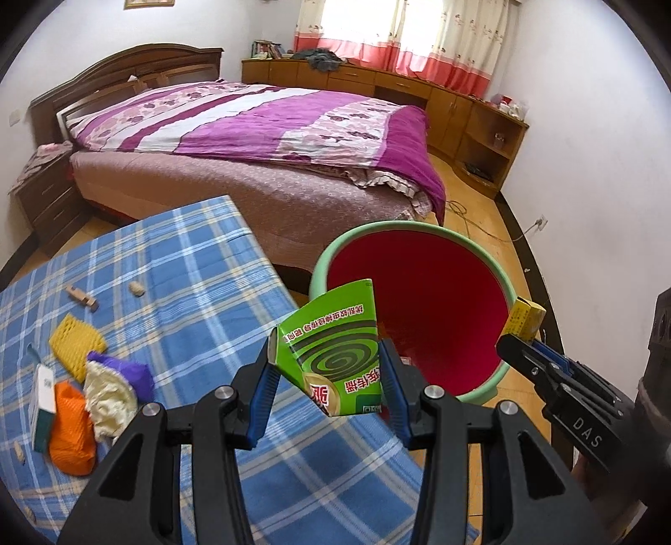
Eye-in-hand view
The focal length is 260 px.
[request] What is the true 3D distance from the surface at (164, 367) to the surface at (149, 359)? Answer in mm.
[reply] Roughly 20 millimeters in a straight line.
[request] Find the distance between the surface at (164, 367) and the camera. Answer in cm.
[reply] I'd estimate 18.8 centimeters.
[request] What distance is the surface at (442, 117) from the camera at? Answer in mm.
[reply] Around 2125 millimeters.
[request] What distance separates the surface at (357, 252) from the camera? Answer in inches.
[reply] Looks like 12.8 inches.
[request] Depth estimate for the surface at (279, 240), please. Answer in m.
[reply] Its depth is about 0.735 meters.
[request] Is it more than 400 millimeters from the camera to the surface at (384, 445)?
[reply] no
